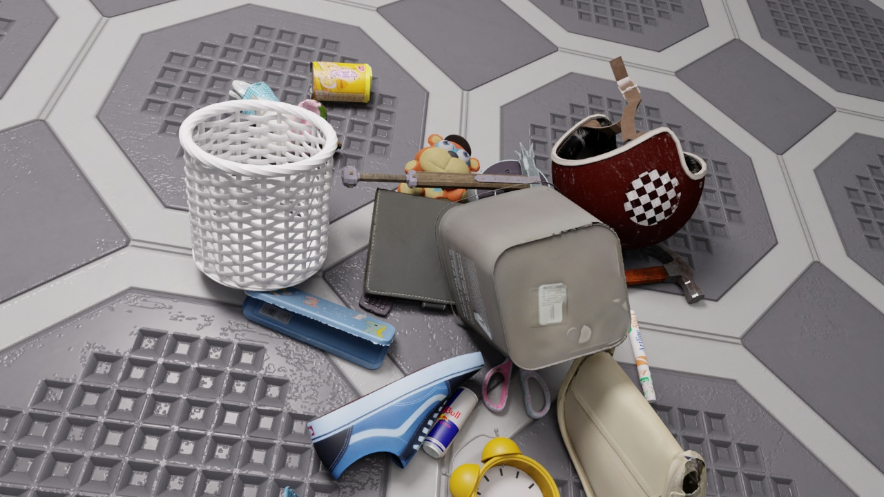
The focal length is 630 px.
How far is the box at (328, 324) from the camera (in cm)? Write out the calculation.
Edge pixels: (246, 293), (388, 350)
Physical span ≈ 20.7 cm
Span in the image = sqrt((388 - 246)^2 + (350 - 293)^2) = 153 px
Depth = focal length * physical span / span in the image = 630 * 20.7 / 153 = 85.2 cm
